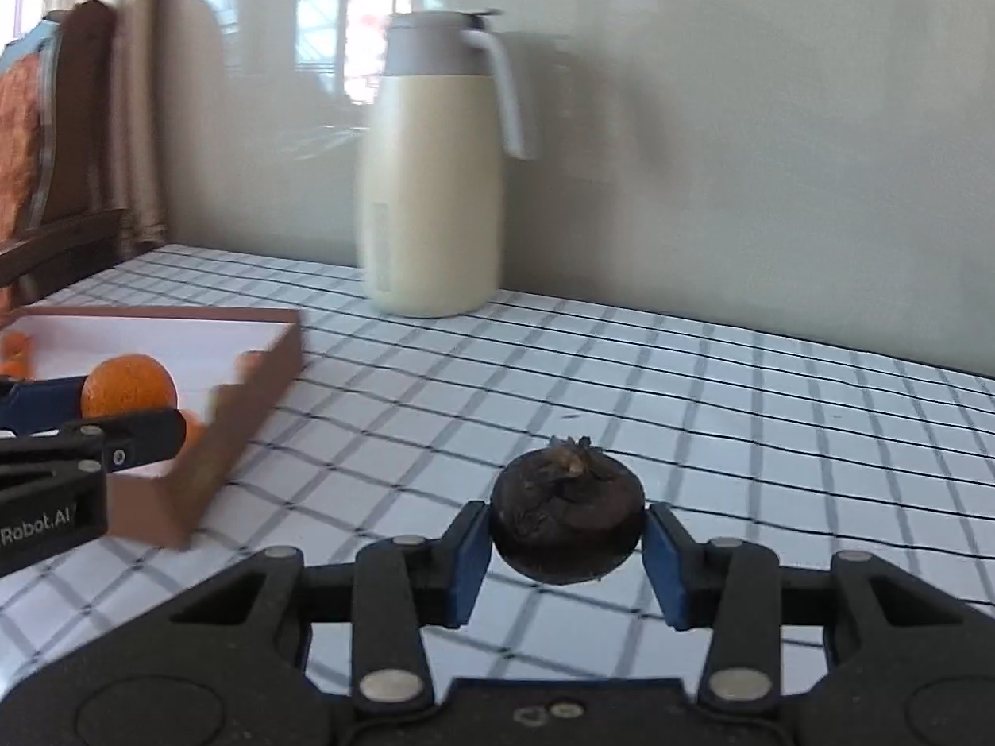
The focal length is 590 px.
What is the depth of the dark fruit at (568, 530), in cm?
14.3
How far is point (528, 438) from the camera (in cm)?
36.6
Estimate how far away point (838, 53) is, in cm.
44.4
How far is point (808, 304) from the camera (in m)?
0.550
